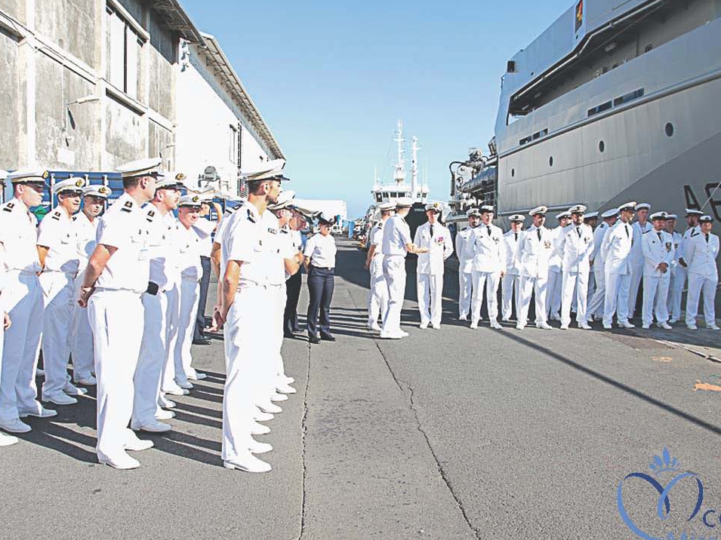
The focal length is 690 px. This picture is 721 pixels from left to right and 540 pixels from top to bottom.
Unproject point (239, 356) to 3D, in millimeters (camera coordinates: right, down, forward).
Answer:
(-715, 512, 4124)

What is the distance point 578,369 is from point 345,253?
2711 centimetres

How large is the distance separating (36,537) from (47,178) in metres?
9.95

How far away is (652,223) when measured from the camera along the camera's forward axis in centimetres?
1086

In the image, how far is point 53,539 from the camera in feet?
10.5

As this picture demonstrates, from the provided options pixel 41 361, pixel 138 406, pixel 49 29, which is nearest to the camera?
pixel 138 406

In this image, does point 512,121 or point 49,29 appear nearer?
point 49,29

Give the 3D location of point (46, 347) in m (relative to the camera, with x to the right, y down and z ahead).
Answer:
(-2.61, 0.64, 5.82)

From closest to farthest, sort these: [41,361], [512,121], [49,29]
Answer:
[41,361]
[49,29]
[512,121]

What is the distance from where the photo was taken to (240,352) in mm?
4120

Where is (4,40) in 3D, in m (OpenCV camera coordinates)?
(-6.30, -4.07, 12.48)

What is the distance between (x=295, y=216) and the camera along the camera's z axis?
27.8 ft

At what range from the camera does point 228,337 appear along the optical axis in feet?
13.8

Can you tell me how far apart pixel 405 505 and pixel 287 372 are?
141 inches

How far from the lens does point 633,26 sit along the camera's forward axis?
15322 mm

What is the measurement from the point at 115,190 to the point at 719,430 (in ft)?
35.2

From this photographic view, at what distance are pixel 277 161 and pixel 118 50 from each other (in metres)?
16.9

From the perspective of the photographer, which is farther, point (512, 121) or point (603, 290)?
point (512, 121)

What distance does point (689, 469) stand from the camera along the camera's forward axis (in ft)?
13.8

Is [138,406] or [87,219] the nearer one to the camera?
[138,406]

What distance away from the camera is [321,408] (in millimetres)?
5650

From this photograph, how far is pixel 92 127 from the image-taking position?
55.7 feet

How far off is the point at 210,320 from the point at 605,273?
6.08 meters
